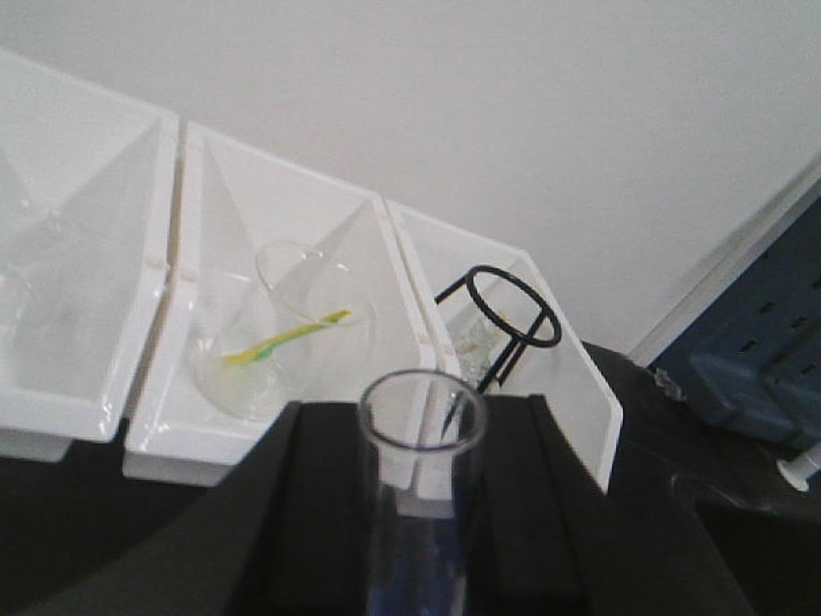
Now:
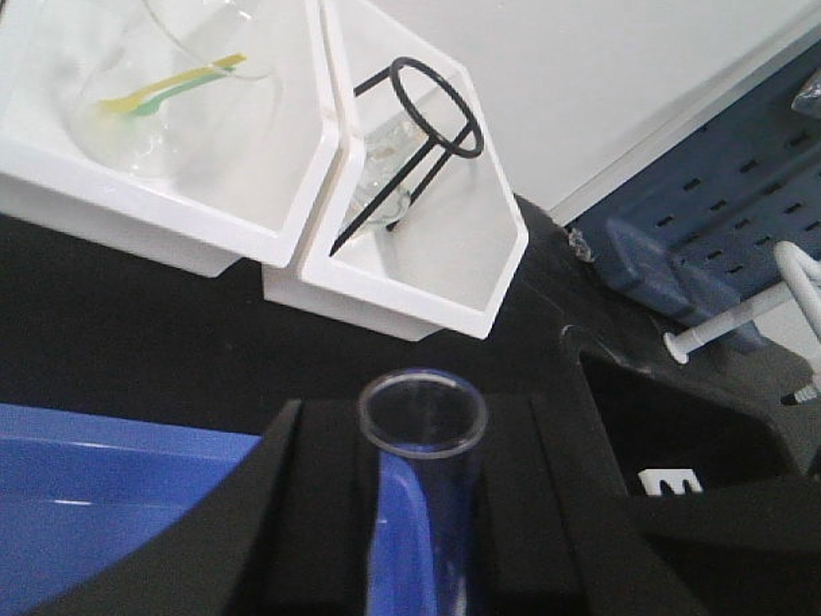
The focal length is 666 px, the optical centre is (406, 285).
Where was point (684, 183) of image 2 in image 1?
[758, 308]
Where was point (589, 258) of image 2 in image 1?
[680, 396]
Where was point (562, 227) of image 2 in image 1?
[645, 368]
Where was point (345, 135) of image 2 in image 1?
[440, 355]
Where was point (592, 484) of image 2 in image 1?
on the gripper
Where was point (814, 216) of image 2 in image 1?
out of view
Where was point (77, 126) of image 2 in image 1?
[207, 382]
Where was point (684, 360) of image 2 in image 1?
[804, 487]
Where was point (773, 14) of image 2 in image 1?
[805, 145]
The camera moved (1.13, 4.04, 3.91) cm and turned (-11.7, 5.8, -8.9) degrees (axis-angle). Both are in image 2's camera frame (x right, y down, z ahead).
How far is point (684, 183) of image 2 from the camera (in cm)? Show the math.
In image 1: (758, 308)
Lens distortion: small
With the camera's turn undone = (758, 308) rotated by (11.7, -5.8, 8.9) degrees = (681, 221)
Parallax in y = 221 - 183 = 38 px
Pixels from centre = 221 - 285 = -64 px
Depth = (focal length * move down - pixels from centre * move ahead) / parallax = (666 * 4.04 - (-64) * 3.91) / 38 = (2690.64 - (-250.24)) / 38 = 2940.88 / 38 = 77.4 cm
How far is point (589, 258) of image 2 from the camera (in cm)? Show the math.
In image 1: (680, 396)
Lens distortion: small
With the camera's turn undone = (680, 396) rotated by (11.7, -5.8, 8.9) degrees = (591, 292)
Parallax in y = 292 - 258 = 34 px
Pixels from centre = 292 - 285 = 7 px
Depth = (focal length * move down - pixels from centre * move ahead) / parallax = (666 * 4.04 - 7 * 3.91) / 34 = (2690.64 - 27.37) / 34 = 2663.27 / 34 = 78.3 cm
